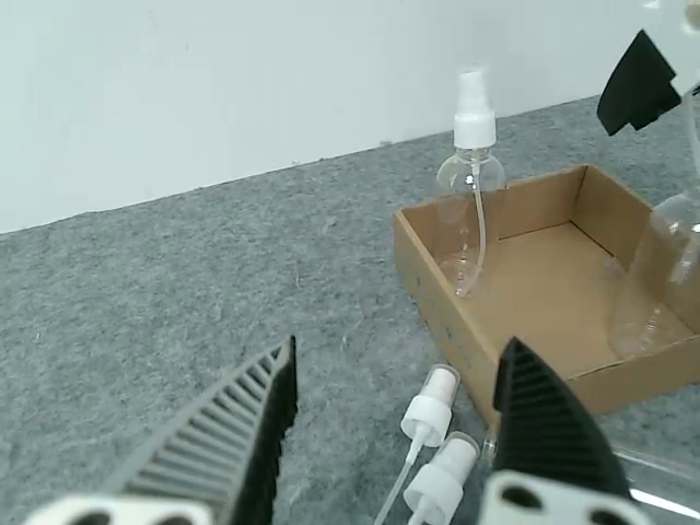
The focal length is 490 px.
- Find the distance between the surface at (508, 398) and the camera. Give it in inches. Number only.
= 4.0
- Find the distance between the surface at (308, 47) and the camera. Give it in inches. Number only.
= 16.6
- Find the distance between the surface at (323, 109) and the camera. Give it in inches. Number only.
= 17.9
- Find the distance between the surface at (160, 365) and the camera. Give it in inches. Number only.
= 11.6
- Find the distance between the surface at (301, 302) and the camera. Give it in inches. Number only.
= 12.6
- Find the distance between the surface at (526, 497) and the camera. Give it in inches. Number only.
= 2.9
